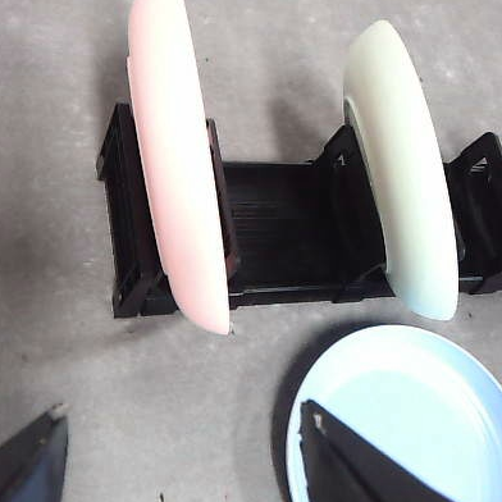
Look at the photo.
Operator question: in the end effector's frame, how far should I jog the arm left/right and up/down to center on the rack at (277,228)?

7 centimetres to the right, 5 centimetres down

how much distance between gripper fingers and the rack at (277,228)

34 centimetres

